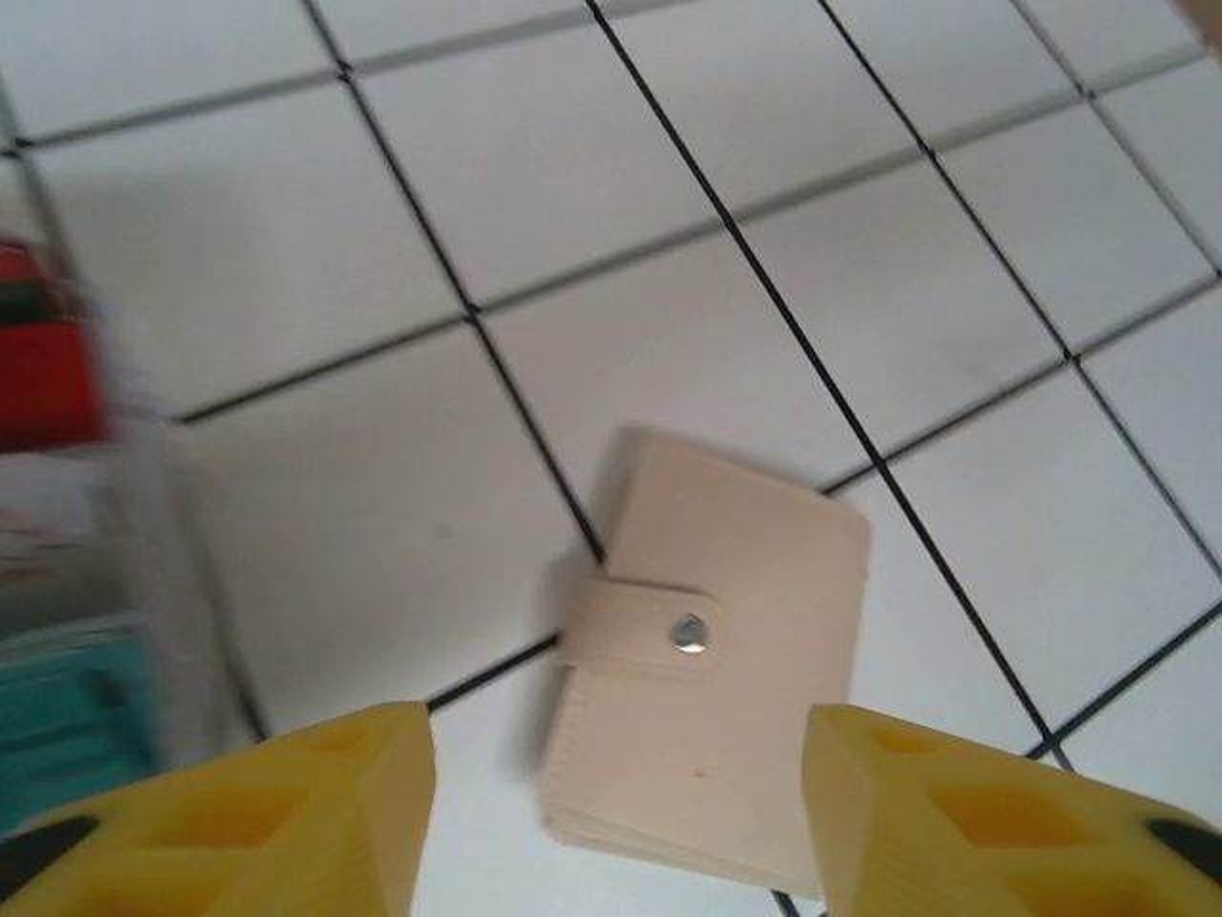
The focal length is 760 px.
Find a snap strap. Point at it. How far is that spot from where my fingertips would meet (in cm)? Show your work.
Where the fingertips would meet: pixel (618, 738), depth ≈ 9.4 cm
Snap strap: pixel (659, 633), depth ≈ 21.3 cm
Forward = object depth − fingertip depth = 21.3 − 9.4 = 11.9 cm
Right of the fingertips ≈ 1.3 cm
Down from the fingertips ≈ 1.4 cm
Distance = √(forward² + right² + down²) = √(11.9² + 1.3² + 1.4²) = 12.1 cm
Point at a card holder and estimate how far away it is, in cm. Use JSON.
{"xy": [716, 669], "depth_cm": 21.4}
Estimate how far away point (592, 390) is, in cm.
23.5
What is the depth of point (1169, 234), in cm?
31.7
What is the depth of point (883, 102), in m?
0.30
